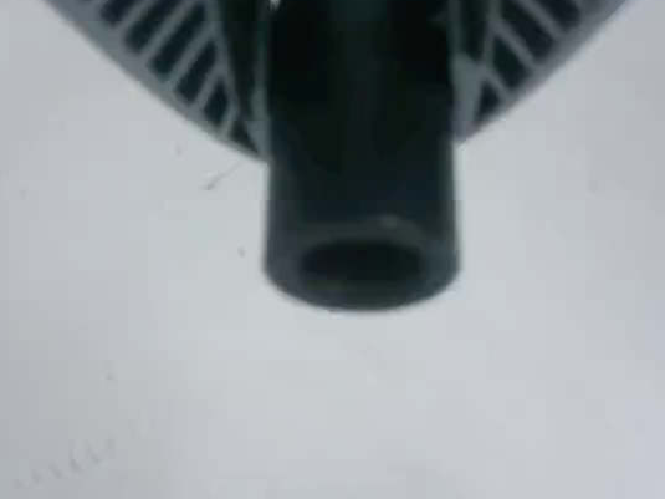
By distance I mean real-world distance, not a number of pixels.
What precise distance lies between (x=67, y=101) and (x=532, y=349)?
0.190 m

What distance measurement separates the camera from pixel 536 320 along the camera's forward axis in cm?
21.7

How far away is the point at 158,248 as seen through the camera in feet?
0.657

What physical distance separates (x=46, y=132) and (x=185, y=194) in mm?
49

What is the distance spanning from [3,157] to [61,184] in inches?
0.79

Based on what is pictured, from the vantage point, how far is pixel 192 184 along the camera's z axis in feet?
0.635

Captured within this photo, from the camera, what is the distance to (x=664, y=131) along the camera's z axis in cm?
19.6

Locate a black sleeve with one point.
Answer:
(359, 203)

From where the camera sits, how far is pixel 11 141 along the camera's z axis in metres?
0.185

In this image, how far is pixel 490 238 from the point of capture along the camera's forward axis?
205 mm

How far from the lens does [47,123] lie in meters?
0.184

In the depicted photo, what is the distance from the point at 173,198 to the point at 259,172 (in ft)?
0.104

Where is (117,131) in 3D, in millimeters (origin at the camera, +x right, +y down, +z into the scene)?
(-72, -40, 186)

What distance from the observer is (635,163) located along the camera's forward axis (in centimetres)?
19.9

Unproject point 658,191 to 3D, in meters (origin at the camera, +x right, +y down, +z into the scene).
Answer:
(0.116, -0.021, 0.202)
